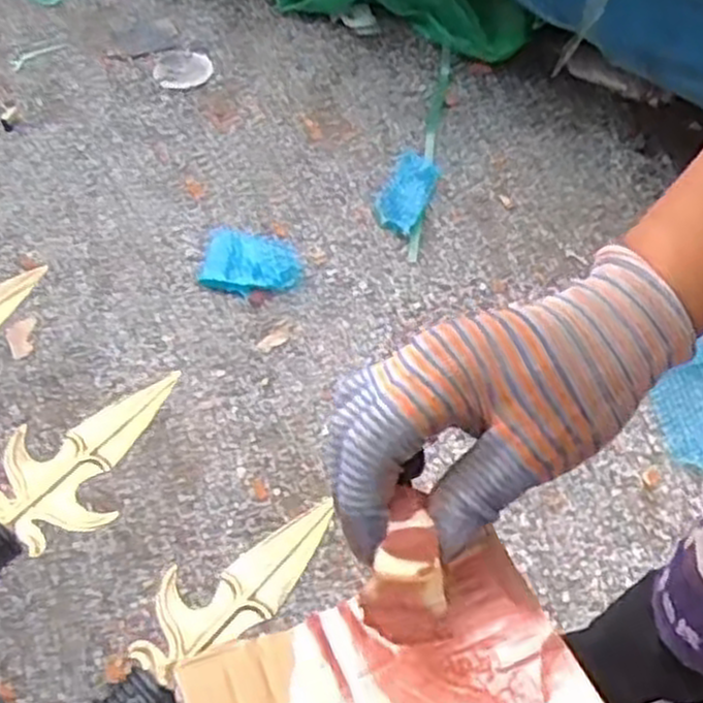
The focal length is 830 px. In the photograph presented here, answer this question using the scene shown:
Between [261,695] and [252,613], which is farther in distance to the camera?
[252,613]

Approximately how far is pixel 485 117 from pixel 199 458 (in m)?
0.88

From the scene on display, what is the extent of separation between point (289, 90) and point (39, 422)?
2.665ft

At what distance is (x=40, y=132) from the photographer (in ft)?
4.81

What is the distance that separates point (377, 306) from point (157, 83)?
669 mm

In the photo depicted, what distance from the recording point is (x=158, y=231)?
1390 millimetres

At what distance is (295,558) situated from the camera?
48.1cm

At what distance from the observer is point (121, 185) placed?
1431 millimetres

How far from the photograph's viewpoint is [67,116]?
1.50 metres

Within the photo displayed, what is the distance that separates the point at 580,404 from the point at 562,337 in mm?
26

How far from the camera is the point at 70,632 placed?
3.425 feet

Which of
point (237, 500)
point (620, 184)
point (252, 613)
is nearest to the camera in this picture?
point (252, 613)

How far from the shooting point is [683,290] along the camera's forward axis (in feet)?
1.03

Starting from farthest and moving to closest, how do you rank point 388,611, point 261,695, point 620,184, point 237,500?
point 620,184
point 237,500
point 261,695
point 388,611

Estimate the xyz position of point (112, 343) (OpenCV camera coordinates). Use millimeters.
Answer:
(-370, -13, 1264)

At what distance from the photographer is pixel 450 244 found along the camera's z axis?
4.666 ft

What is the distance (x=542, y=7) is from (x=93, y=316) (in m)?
0.95

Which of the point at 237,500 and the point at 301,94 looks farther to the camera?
the point at 301,94

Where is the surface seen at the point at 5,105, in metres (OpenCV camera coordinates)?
(-0.637, -0.453, 1.489)

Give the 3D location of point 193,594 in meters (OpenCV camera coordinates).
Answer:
(-0.205, 0.314, 1.076)

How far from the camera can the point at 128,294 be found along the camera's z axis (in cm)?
131.3

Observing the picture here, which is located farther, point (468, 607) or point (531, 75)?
point (531, 75)

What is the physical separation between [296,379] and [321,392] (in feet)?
0.15
